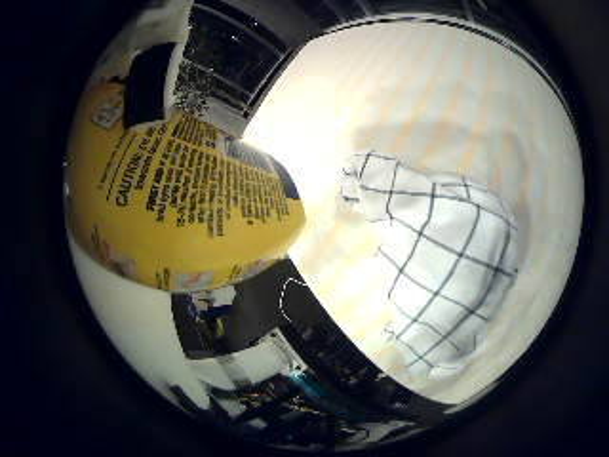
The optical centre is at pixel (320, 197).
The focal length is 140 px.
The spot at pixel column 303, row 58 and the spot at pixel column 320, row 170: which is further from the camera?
spot at pixel column 303, row 58
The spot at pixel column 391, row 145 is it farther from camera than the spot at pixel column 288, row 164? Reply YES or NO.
NO
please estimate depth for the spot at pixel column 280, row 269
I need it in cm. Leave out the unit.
125.1
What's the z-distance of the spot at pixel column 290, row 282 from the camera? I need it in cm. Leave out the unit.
112.4
